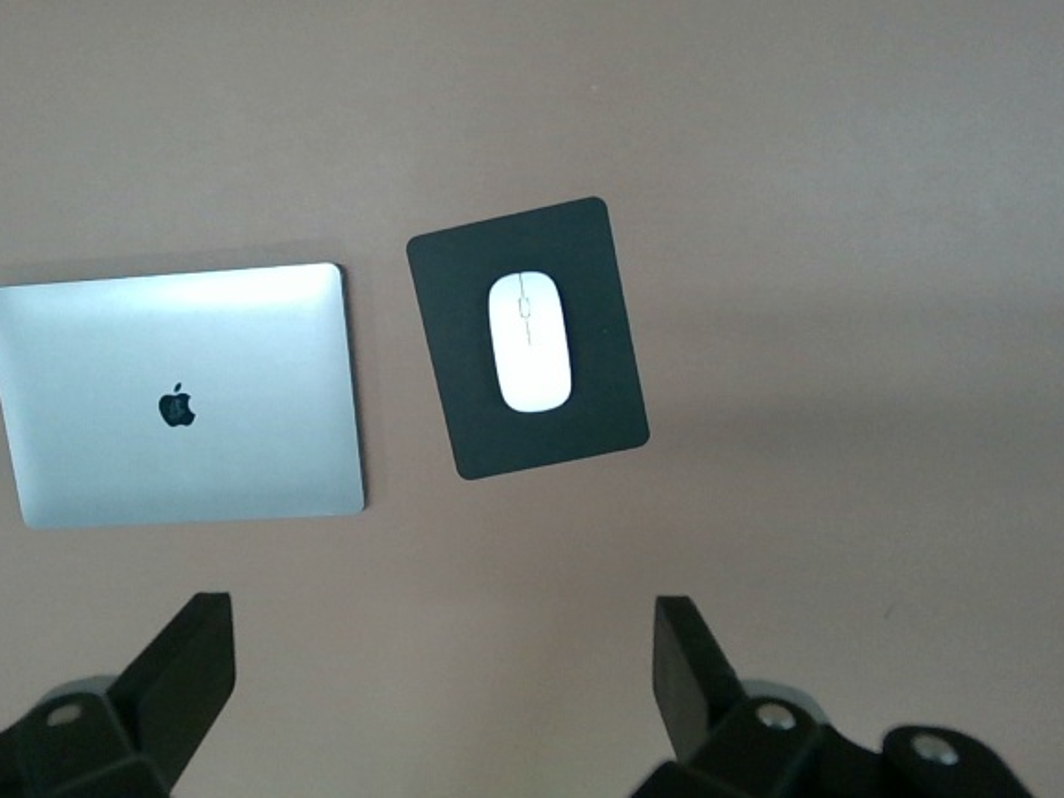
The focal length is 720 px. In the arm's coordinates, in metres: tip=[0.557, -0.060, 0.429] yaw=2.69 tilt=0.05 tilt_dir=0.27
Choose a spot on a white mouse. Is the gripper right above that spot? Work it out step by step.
White mouse: at (529, 337)
Where the gripper would land: (495, 374)
Offset right in the picture: about 0.029 m
Offset up in the picture: about 0.033 m
Picture right, in the arm's axes = (cos(yaw), sin(yaw)) = (cos(2.69), sin(2.69)) = (-0.900, 0.436)
Picture up, in the arm's axes = (-sin(yaw), cos(yaw)) = (-0.436, -0.900)
Move = offset right * picture right + offset up * picture up = 0.029 * (-0.900, 0.436) + 0.033 * (-0.436, -0.900) = (-0.040, -0.017) m
Goal = tip + move = (0.557, -0.060) + (-0.040, -0.017) = (0.517, -0.077) m
Distance to move = sqrt((-0.040)^2 + (-0.017)^2) = 0.043 m
Lined up (within 0.02 m)? 0.043 >= 0.02, so no
